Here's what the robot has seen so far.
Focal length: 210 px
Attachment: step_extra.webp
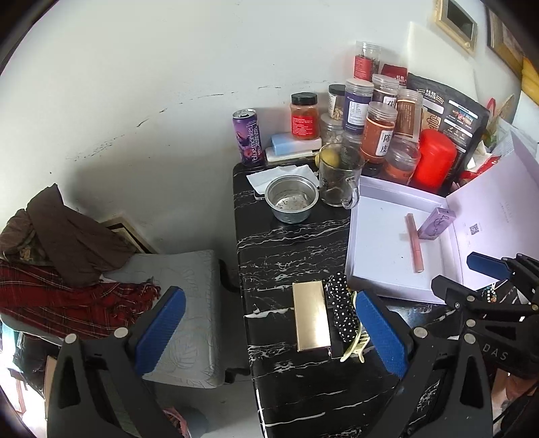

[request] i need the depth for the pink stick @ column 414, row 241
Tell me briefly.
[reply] 13.1 inches.
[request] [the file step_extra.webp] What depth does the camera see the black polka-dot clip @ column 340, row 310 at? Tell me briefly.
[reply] Estimated at 9.6 inches.
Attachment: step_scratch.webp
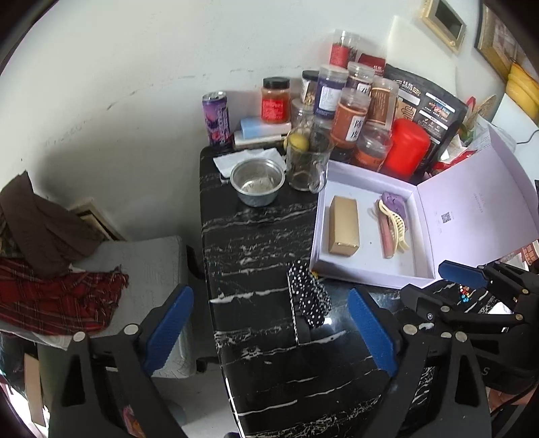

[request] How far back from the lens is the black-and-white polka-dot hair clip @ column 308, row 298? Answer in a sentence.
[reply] The camera is 9.9 inches from the black-and-white polka-dot hair clip @ column 308, row 298.
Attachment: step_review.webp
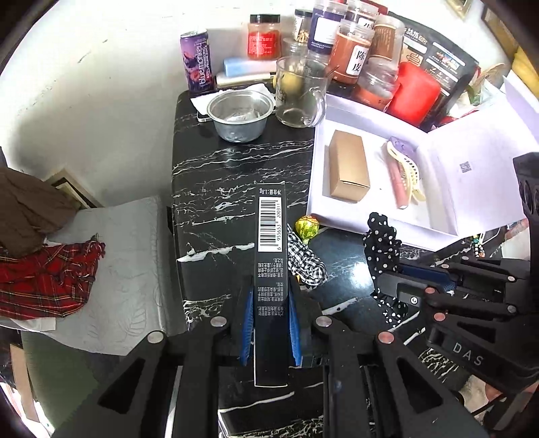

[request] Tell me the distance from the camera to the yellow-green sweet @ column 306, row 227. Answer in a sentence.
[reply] Its depth is about 8.9 inches.
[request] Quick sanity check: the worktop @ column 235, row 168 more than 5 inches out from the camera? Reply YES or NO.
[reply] YES
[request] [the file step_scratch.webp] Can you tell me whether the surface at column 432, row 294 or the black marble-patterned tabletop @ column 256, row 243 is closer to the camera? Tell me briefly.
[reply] Going with the surface at column 432, row 294.
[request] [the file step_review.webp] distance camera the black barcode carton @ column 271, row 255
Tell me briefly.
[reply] Roughly 4.2 inches.
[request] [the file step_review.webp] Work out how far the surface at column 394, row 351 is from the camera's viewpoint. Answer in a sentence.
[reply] It's 2.2 inches away.
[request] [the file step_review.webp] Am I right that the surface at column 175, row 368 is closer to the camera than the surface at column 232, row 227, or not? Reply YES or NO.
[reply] YES
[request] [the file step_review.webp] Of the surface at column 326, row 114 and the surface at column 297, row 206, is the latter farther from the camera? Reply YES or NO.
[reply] NO
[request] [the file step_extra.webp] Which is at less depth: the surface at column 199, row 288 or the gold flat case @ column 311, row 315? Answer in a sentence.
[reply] It looks like the gold flat case @ column 311, row 315 is nearer.
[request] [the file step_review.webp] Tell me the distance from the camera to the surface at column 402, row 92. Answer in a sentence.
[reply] It's roughly 10.8 inches from the lens.
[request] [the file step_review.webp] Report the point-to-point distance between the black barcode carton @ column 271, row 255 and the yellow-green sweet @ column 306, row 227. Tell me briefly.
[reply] Around 5.0 inches, point to point.
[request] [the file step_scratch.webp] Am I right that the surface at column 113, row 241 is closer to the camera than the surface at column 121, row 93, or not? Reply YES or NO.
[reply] NO
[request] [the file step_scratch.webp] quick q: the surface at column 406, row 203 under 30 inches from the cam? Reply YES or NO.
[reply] YES
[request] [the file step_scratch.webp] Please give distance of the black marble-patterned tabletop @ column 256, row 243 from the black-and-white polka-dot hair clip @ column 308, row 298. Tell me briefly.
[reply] Close to 5.5 inches.
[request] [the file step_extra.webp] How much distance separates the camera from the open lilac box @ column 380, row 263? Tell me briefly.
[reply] 12.9 inches from the camera.
